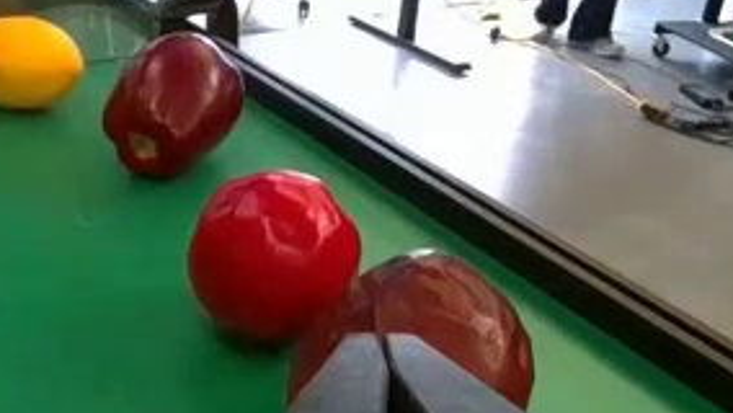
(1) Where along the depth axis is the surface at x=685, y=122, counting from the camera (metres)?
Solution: approximately 3.09 metres
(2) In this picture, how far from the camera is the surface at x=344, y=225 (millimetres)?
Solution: approximately 330 millimetres
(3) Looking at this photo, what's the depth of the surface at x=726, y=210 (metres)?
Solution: approximately 2.55 metres
